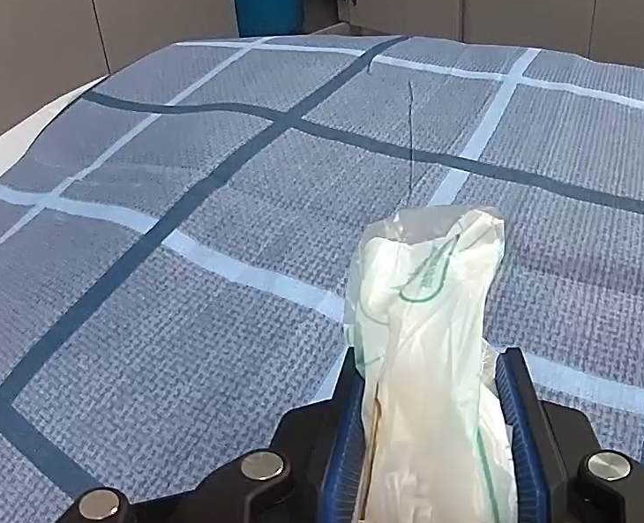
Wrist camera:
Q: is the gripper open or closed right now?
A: partly open, closed around something
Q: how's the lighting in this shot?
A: it's fairly even and bright enough to see everything clearly.
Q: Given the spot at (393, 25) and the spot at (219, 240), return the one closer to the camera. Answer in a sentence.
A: That's the spot at (219, 240).
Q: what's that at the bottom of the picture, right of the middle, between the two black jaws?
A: a crumpled whitish plastic bag
